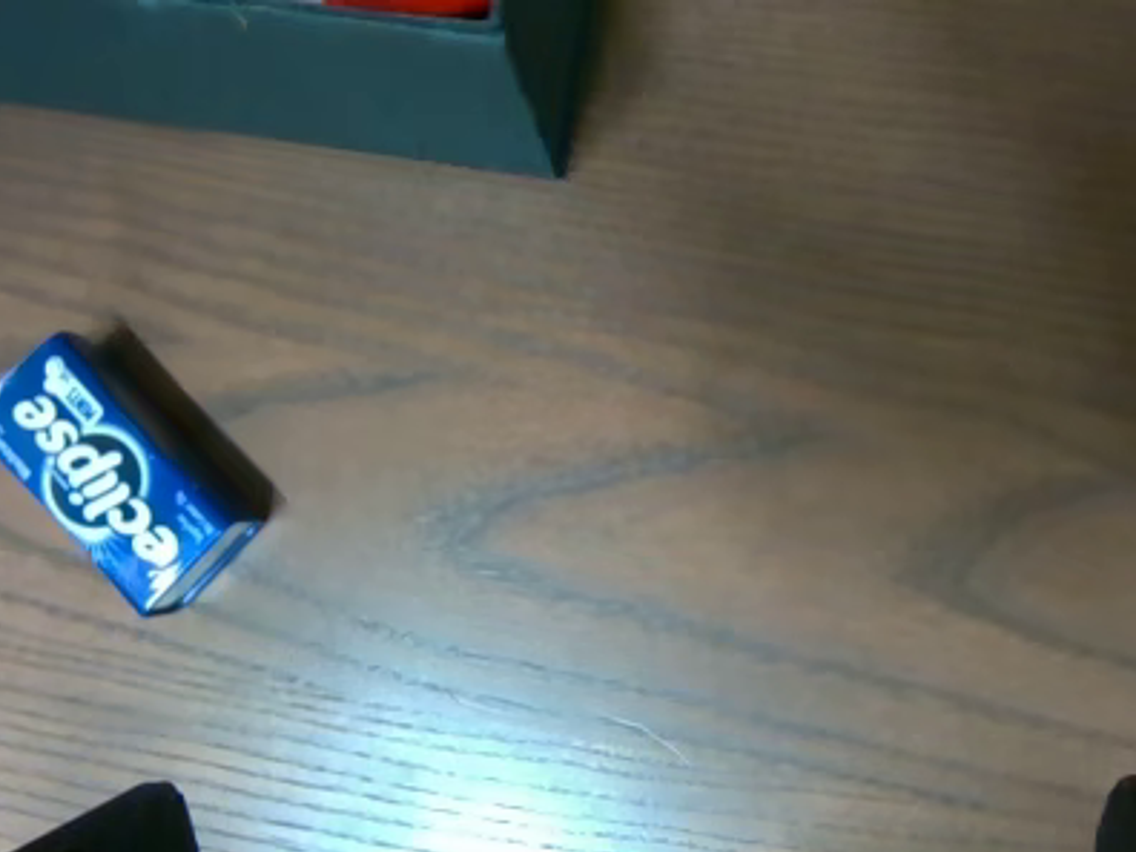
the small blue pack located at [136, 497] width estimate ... 37 millimeters.
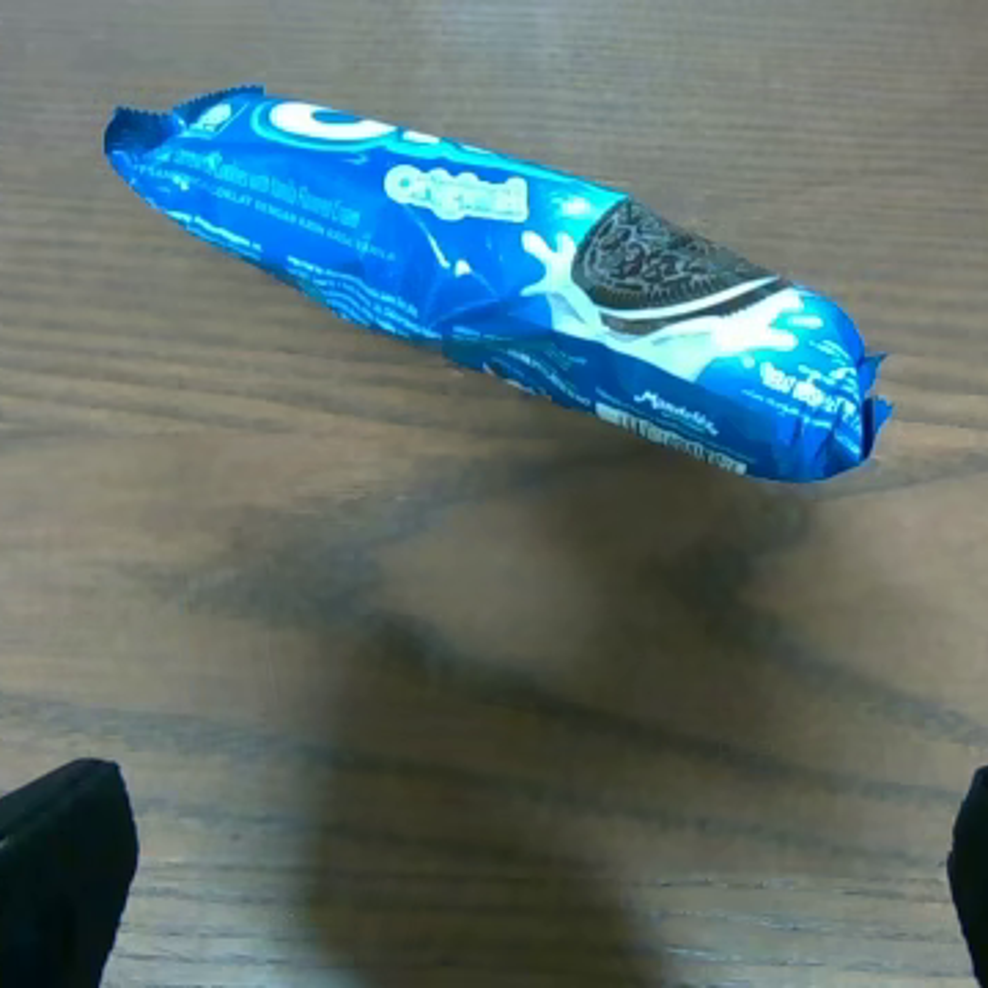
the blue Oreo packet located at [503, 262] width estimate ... 47 millimeters.
